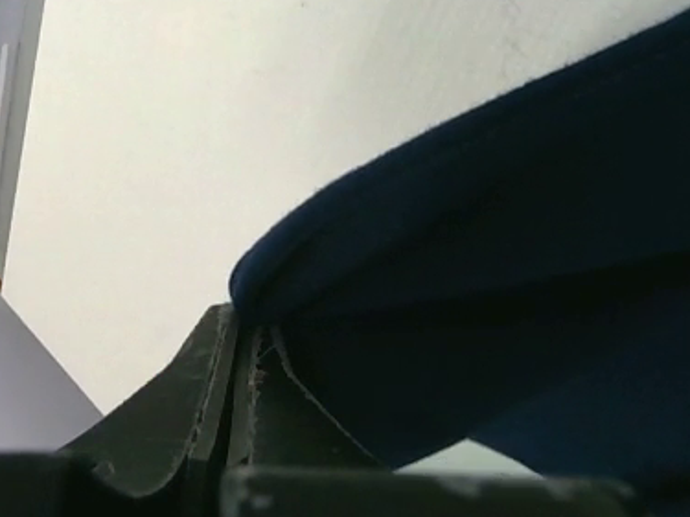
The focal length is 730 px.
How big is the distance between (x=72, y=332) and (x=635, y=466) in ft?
1.095

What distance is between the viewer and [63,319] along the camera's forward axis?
436 millimetres

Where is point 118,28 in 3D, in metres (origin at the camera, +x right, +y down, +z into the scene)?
(-0.105, -0.107, 0.323)

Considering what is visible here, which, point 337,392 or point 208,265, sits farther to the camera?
point 208,265

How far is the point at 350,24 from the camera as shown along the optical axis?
0.252 m

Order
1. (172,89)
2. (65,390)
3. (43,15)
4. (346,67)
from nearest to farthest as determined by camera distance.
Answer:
(346,67) < (172,89) < (43,15) < (65,390)

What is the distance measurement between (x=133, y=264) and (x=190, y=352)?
0.275 metres

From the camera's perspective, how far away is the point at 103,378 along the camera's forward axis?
43.1cm

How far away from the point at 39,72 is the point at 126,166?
0.078 m

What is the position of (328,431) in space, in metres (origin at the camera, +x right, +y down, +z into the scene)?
(-0.002, 0.020, 0.086)

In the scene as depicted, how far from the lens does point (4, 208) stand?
454 millimetres

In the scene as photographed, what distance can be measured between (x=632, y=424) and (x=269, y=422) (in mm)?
151

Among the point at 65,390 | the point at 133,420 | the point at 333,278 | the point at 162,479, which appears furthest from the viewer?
the point at 65,390

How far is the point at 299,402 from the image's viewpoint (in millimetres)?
95

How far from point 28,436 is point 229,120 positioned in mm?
304

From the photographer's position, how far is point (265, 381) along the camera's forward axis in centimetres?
10.1

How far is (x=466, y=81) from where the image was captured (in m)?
0.236

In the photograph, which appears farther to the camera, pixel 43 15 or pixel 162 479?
pixel 43 15

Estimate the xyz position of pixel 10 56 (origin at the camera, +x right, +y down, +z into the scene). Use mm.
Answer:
(-193, -117, 395)

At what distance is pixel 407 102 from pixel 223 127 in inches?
3.58

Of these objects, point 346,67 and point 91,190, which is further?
point 91,190

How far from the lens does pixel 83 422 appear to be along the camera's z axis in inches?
19.70

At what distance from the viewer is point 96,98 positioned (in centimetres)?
34.9
